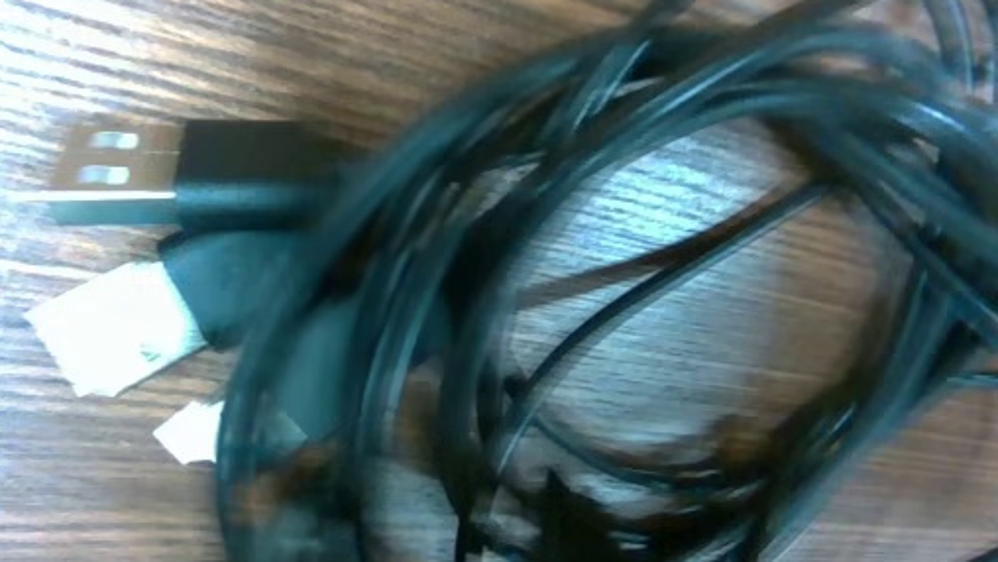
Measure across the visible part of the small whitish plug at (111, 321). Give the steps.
Real size ≈ 1.4 cm
Endpoints: (90, 282), (143, 379)
Size in the image = √((143 − 90)² + (379 − 282)²) = 111 px
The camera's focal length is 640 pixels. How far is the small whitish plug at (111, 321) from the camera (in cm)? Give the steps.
Distance from the camera = focal length × real size / size in the image = 640 × 1.4 / 111 = 8.1 cm
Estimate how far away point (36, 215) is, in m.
0.074
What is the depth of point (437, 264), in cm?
8.0
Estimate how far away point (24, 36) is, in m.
0.068
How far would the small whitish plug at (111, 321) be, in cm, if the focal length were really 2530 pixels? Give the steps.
Distance from the camera = focal length × real size / size in the image = 2530 × 1.4 / 111 = 31.9 cm
